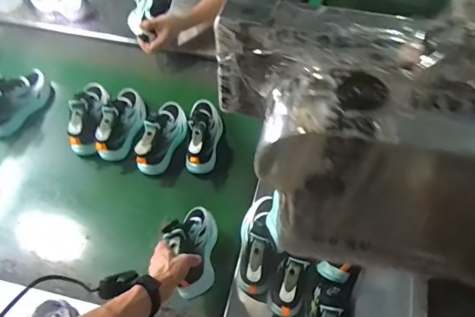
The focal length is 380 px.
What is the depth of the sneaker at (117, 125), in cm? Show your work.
Edge pixels: (135, 90), (102, 159)
Physical size across the view ≈ 19.9 cm
Size in the image = √((135 − 102)² + (159 − 90)²) = 76 px
Depth = focal length × physical size ÷ size in the image = 380 × 19.9 ÷ 76 = 99.5 cm
